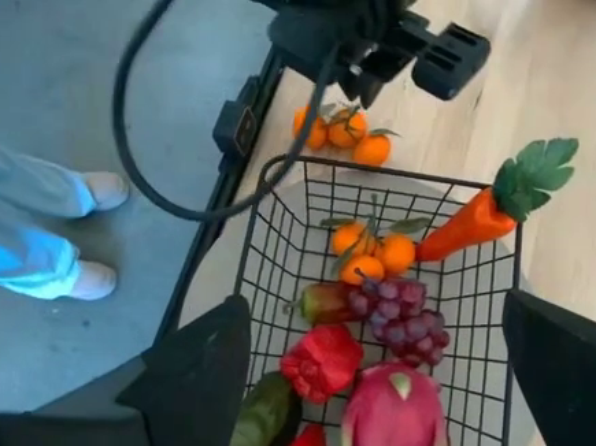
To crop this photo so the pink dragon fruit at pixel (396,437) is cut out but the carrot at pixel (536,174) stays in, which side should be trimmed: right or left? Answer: left
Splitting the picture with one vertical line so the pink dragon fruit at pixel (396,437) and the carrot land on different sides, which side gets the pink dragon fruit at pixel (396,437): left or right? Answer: left
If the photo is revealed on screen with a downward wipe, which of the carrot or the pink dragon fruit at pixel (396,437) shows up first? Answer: the carrot
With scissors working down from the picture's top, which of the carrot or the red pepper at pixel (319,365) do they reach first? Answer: the carrot
